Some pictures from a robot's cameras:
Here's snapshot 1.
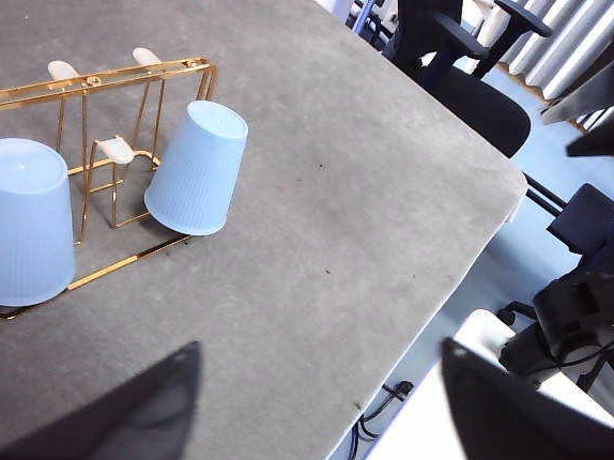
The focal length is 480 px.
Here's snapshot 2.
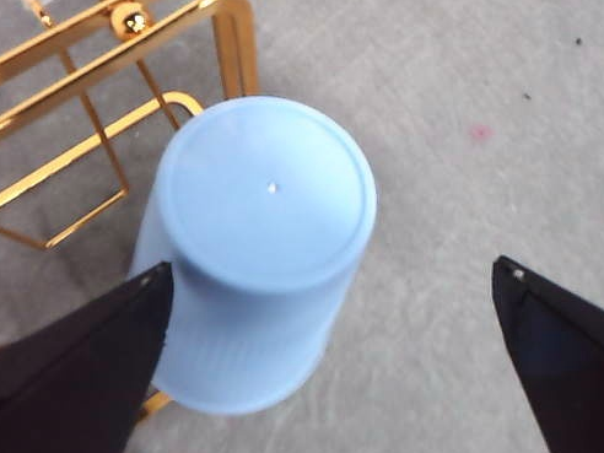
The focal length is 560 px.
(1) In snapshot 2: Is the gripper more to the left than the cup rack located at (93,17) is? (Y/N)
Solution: N
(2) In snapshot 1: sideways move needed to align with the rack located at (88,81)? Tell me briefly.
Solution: Should be 17.2 cm left.
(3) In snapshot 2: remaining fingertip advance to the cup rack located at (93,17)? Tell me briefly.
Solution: About 1.2 cm, forward only.
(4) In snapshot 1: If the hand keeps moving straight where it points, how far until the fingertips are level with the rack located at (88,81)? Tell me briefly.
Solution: About 27.0 cm, forward only.
